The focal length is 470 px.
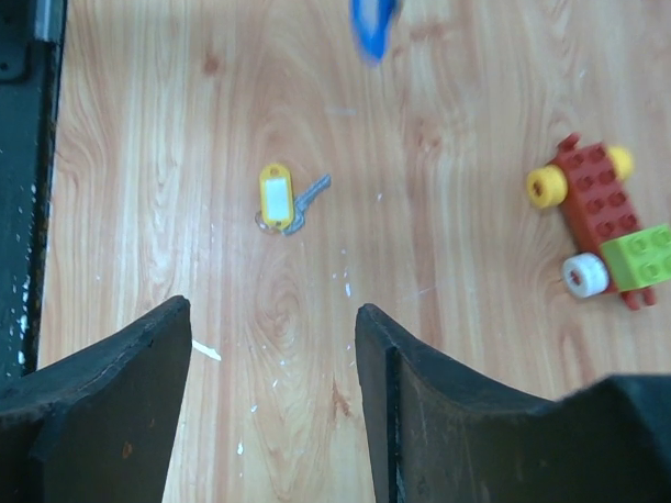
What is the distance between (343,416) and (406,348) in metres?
0.224

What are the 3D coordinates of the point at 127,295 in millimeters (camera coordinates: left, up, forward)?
(143, -31, 312)

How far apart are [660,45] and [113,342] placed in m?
0.443

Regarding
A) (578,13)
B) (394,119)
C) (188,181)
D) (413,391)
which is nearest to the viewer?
(413,391)

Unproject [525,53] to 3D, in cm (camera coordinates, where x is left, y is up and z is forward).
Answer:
(-14.3, 15.1, 37.2)

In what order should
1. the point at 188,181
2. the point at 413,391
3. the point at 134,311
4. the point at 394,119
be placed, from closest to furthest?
the point at 413,391 < the point at 134,311 < the point at 188,181 < the point at 394,119

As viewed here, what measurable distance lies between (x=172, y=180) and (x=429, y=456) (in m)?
0.304

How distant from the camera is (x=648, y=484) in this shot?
0.033 metres

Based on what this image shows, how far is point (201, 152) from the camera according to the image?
0.337 metres

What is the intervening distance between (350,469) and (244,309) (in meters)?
0.124

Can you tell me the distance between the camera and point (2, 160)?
0.322 m

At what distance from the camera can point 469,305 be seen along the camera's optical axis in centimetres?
32.9

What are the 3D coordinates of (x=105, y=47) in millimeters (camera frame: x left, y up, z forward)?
(178, 158, 348)

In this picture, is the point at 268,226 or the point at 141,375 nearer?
the point at 141,375

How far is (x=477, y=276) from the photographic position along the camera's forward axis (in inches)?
13.15

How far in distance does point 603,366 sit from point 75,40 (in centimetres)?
45.0

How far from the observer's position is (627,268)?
297mm

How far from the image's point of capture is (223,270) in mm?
321

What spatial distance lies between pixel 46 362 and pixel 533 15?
43.9 centimetres

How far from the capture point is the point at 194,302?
31.5 centimetres

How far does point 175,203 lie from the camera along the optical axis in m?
0.328

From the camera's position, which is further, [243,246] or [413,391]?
[243,246]

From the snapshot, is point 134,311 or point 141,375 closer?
point 141,375
